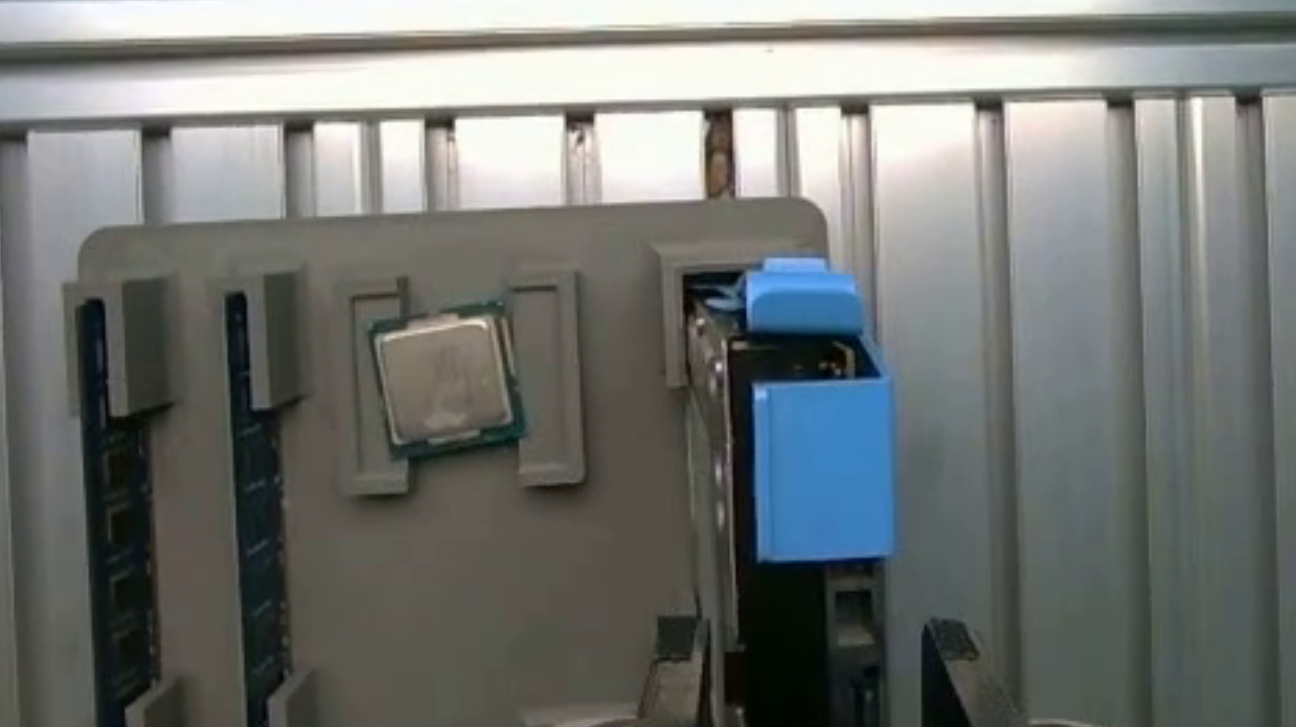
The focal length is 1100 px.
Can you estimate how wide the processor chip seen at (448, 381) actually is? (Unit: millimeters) 35 millimeters
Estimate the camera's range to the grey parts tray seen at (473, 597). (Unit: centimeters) 30.8 centimeters
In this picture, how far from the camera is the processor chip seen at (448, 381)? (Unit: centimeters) 29.5 centimeters
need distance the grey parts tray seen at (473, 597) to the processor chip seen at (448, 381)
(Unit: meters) 0.064 meters
